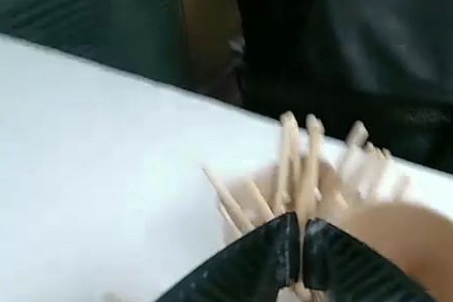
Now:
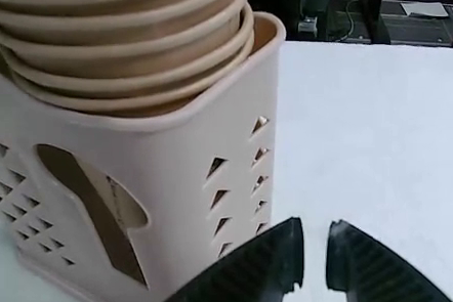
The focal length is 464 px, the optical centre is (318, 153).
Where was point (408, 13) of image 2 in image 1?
out of view
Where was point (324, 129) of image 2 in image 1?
out of view
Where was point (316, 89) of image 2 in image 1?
out of view
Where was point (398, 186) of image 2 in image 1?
out of view
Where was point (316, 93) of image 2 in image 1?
out of view
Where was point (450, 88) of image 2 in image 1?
out of view
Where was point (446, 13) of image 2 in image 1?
out of view
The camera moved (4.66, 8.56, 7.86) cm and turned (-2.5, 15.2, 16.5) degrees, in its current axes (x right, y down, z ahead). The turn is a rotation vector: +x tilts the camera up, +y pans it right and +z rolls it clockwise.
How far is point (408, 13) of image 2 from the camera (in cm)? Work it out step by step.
In image 1: out of view, so can't triangulate
Depth ≈ 182.5 cm
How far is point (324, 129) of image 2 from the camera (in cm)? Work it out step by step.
In image 1: out of view, so can't triangulate
Depth ≈ 36.3 cm
